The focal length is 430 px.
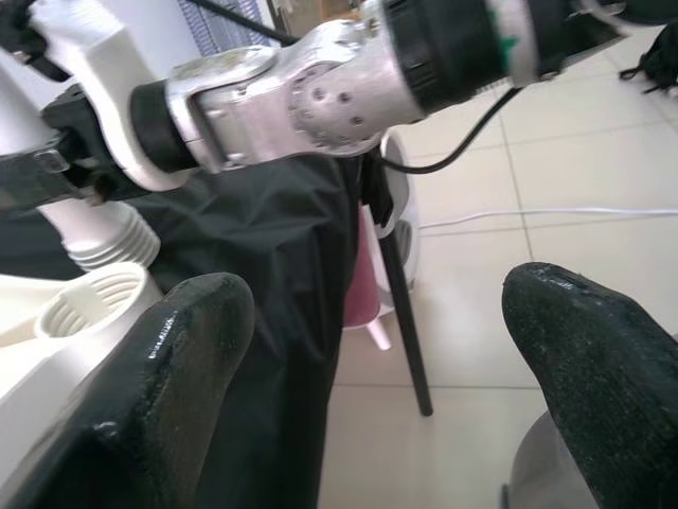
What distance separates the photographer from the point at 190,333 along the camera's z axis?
0.07 meters

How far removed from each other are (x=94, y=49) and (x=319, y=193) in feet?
0.63

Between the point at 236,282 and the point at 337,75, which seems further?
the point at 337,75

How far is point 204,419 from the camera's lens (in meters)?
0.07

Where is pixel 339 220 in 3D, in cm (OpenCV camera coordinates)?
(-0.2, -2.6, 33.6)

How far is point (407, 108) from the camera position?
178mm

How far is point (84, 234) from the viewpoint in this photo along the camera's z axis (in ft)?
0.84

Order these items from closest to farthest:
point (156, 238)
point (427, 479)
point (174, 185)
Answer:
point (174, 185)
point (156, 238)
point (427, 479)

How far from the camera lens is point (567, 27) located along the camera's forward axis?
146 millimetres

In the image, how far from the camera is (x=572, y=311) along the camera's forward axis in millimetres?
76

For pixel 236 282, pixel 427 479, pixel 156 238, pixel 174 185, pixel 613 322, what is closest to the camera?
pixel 613 322

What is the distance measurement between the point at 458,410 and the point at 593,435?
0.88 metres

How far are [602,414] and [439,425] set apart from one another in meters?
0.88

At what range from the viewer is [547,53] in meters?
0.15

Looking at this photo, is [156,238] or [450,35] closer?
[450,35]

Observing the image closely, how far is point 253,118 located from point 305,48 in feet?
0.12

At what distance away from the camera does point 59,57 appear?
0.17 m

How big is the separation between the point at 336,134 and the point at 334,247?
0.449 ft

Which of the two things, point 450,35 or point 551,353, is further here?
point 450,35

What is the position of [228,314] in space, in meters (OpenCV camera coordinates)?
(-0.024, 0.013, 0.089)

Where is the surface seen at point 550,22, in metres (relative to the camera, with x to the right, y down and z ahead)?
(0.072, -0.079, 0.146)

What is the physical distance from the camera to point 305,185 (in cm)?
36.0

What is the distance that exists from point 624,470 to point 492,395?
893 mm
